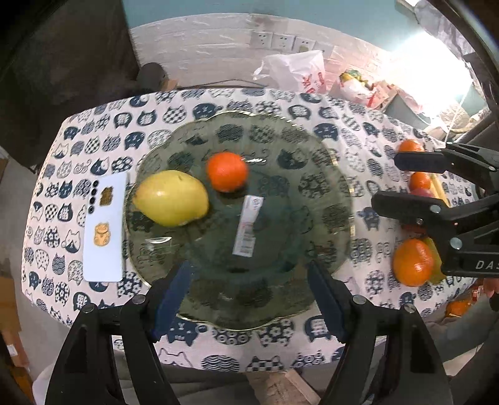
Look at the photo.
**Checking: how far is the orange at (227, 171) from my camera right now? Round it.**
Close to 8 in.

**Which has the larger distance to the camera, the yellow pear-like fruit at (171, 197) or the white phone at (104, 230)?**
The white phone is deeper.

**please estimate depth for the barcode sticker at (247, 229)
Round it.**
It's roughly 9 in from the lens.

